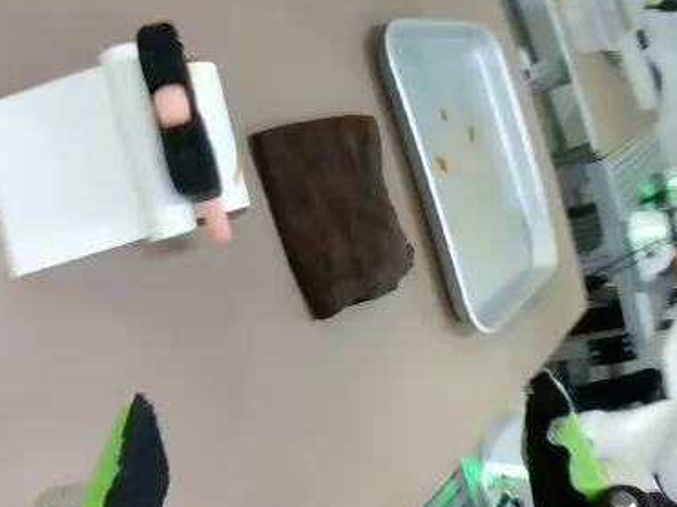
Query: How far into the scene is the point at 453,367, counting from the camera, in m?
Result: about 0.708 meters
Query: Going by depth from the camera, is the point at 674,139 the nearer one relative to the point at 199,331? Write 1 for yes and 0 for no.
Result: 0
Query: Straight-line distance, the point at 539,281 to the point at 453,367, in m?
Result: about 0.231 meters
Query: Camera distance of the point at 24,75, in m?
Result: about 0.375 meters
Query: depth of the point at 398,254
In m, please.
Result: about 0.629 meters
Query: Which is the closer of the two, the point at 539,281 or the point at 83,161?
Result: the point at 83,161
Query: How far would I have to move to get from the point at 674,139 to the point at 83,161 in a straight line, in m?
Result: about 3.680 meters
